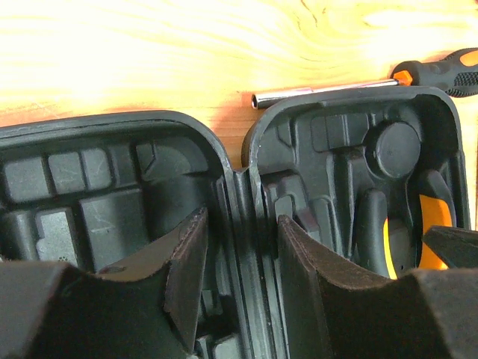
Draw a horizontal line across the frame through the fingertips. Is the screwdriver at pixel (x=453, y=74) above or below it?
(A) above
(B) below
(A)

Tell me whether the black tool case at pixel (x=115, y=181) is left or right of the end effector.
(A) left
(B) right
(A)

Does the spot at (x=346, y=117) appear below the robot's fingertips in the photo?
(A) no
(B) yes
(A)

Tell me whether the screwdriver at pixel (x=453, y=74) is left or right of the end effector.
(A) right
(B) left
(A)

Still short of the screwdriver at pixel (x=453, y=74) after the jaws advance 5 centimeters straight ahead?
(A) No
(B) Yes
(B)

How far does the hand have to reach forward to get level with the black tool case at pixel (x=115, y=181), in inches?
0.2 inches

